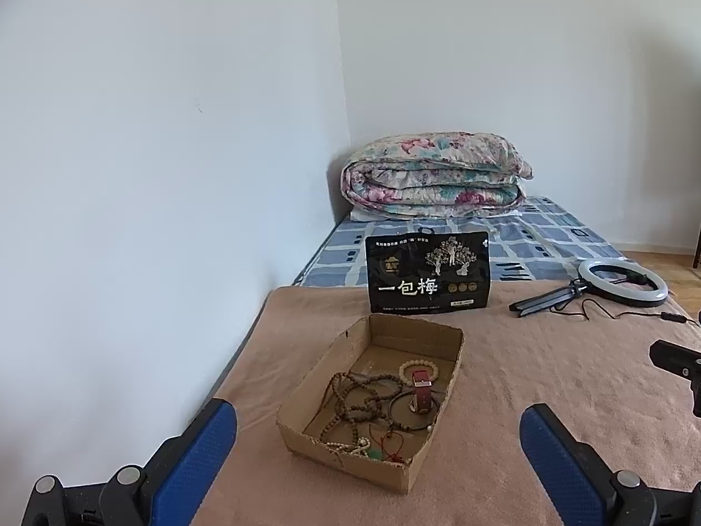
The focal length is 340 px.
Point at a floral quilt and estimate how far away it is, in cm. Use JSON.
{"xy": [455, 172], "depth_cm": 120.1}
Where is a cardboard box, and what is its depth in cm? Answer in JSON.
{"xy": [378, 343], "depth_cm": 57.5}
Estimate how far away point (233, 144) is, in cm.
58.0
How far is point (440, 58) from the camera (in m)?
1.349
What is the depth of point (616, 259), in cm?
80.8
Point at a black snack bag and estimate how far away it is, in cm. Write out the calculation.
Position in the image: (418, 273)
Endpoints: (368, 276), (489, 268)
Size in pixels = sqrt((489 - 368)^2 + (276 - 268)^2) = 121 px
Actual size ≈ 23.4 cm
Depth = focal length * actual size / size in pixels = 340 * 23.4 / 121 = 65.8 cm
